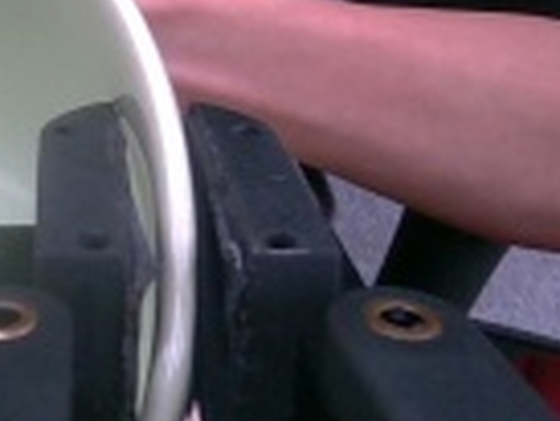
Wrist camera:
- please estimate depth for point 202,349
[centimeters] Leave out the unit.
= 8.5
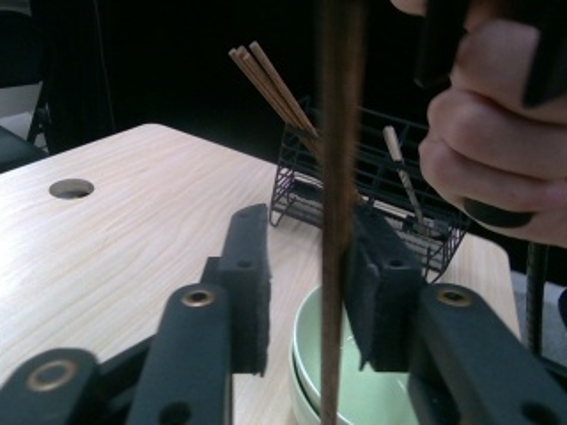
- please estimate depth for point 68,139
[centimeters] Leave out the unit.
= 142.9
